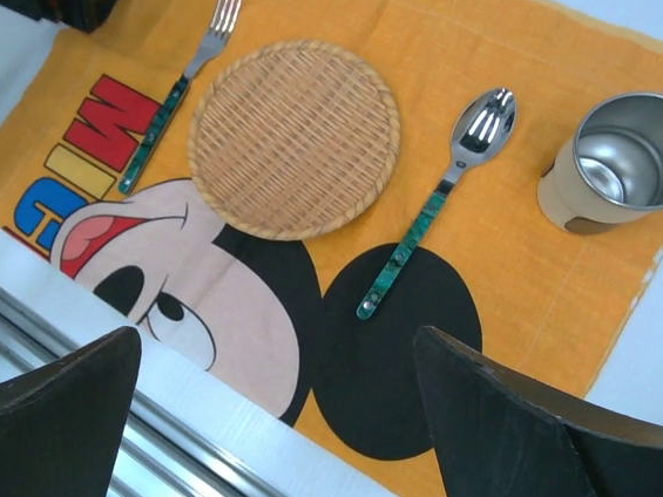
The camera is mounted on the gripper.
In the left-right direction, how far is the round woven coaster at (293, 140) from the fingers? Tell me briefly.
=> From here, 1.0 cm to the right.
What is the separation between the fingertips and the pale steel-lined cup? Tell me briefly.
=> 30.3 cm away.
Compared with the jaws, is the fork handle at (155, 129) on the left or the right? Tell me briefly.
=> Left for the fork handle at (155, 129).
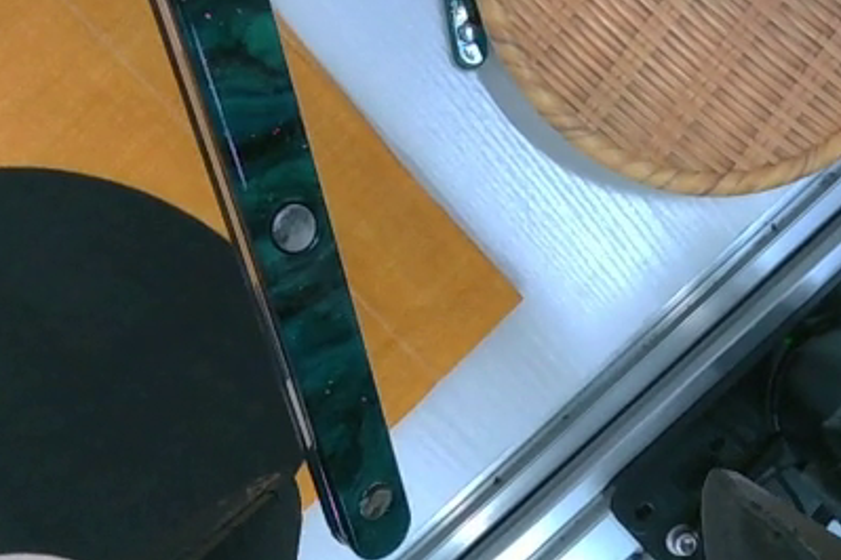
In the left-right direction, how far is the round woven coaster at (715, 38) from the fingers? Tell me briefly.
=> From here, 7.8 cm to the right.
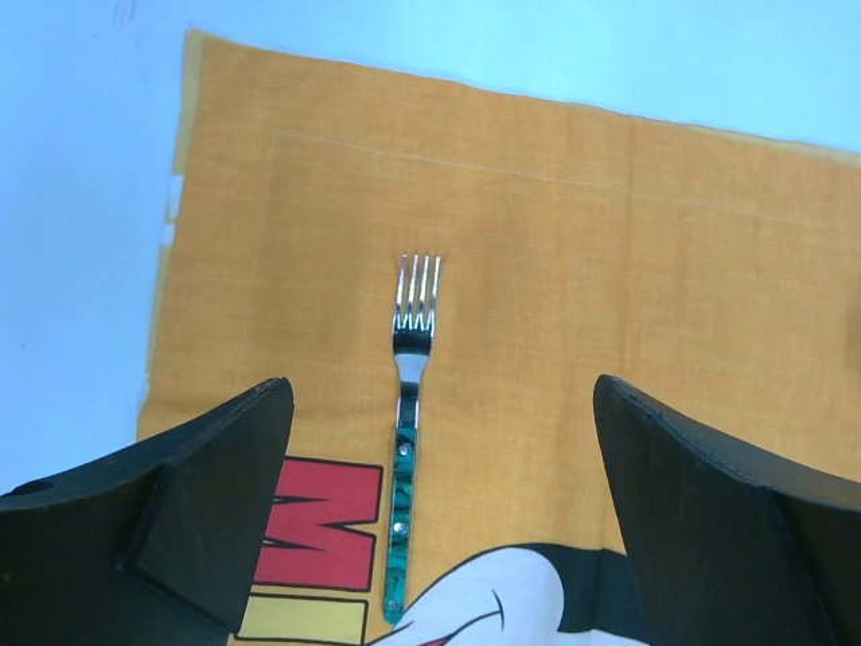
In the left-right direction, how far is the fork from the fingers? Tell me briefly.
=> From here, 1.6 cm to the left.
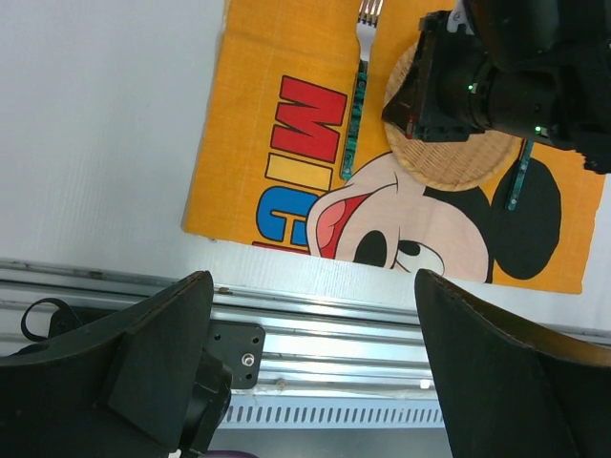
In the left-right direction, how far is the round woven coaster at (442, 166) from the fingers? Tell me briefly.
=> From here, 15.1 cm to the right.
